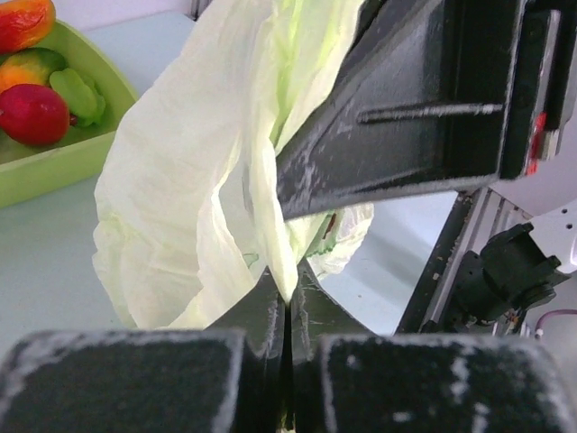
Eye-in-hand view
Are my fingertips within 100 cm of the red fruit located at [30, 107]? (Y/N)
Y
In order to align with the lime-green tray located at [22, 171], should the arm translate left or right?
left
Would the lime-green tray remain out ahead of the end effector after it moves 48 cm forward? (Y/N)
N
